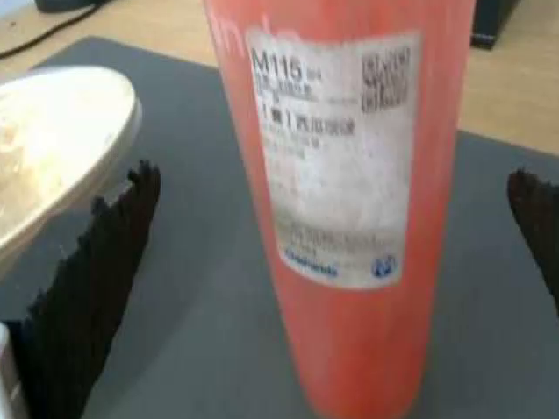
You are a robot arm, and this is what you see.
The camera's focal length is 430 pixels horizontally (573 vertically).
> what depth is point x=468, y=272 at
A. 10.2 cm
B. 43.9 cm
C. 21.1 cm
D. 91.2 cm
C
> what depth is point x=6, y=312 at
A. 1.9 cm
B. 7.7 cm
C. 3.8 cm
B
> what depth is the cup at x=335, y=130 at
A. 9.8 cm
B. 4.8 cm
A
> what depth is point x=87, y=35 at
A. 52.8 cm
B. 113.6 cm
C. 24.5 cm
A
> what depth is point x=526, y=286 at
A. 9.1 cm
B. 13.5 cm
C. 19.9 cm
C
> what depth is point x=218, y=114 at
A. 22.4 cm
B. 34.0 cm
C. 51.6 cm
B
